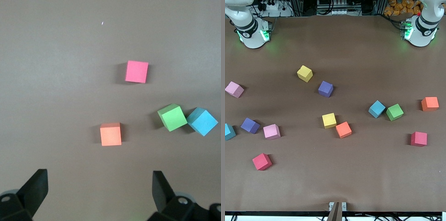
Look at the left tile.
how far the orange block at pixel column 110, row 134 from gripper fingers
Roughly is fine. Write numbers in words.
Answer: Forty centimetres
